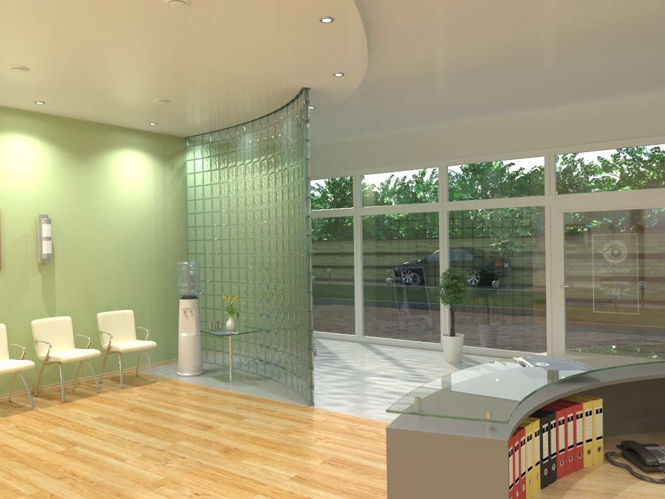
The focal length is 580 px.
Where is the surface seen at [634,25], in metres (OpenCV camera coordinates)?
(2.54, -1.88, 4.84)

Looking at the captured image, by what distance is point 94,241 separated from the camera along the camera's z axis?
24.6 ft

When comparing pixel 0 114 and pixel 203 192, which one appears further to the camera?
pixel 203 192

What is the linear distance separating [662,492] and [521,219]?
6391mm

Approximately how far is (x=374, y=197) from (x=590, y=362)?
7340mm

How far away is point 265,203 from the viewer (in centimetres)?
736

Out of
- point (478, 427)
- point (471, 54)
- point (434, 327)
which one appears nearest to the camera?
point (478, 427)

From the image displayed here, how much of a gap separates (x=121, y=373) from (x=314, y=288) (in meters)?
4.33

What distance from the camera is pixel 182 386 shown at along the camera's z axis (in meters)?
7.01

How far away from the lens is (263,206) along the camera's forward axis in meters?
7.39

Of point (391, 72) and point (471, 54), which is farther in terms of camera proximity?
point (391, 72)

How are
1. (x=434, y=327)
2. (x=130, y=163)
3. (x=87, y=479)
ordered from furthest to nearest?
(x=434, y=327)
(x=130, y=163)
(x=87, y=479)

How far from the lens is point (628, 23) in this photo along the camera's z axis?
4.81m

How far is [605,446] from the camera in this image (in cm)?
276

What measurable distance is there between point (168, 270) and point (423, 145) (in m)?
4.36

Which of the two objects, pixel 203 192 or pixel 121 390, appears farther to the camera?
pixel 203 192

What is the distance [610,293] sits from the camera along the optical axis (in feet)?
25.0

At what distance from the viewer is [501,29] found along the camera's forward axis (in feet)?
16.0

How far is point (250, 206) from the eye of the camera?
765 centimetres

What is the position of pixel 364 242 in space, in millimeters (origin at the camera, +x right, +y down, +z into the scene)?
(556, -118, 9961)

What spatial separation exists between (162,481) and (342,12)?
362cm

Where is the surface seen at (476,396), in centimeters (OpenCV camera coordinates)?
(52, 53, 209)

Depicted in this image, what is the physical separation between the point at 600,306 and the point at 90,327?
6722 mm
